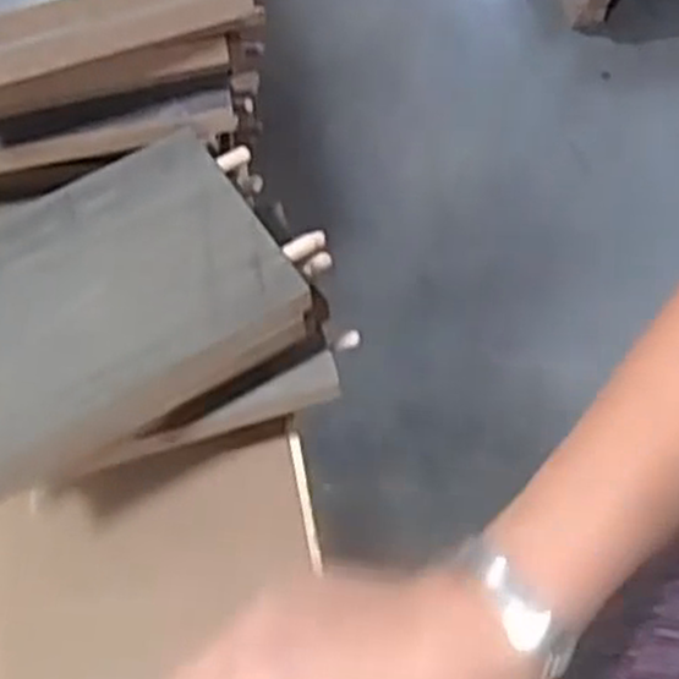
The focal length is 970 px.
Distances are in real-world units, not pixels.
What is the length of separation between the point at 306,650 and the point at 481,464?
1.02 metres

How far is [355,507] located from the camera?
1.21 meters

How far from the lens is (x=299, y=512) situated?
0.50 metres

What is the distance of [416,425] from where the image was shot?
1.37 metres

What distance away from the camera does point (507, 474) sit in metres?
1.31

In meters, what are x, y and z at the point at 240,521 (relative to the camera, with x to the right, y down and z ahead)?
(-0.050, 0.092, 0.500)

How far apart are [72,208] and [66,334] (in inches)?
2.64

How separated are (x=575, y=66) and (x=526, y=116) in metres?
0.17

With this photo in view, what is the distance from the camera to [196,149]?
464 millimetres

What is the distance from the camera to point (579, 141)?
71.56 inches

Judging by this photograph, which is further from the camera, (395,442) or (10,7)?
(395,442)

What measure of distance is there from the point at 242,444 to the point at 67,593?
11.4 centimetres

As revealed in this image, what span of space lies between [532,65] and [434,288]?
583 millimetres

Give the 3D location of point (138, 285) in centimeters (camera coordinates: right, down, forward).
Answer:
(-8.9, -2.4, 42.6)

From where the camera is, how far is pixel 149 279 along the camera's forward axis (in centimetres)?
42.6

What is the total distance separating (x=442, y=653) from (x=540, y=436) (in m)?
1.08

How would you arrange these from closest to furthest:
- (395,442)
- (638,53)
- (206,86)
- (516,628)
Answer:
(516,628)
(206,86)
(395,442)
(638,53)

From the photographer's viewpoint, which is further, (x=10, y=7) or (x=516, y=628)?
(x=10, y=7)

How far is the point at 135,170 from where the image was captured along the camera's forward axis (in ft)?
1.51

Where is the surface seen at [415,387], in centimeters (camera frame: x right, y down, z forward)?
(10.9, 6.8, 142.8)

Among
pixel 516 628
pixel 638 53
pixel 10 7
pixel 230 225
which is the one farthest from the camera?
pixel 638 53

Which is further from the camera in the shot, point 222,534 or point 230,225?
point 222,534

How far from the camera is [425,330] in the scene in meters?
1.52
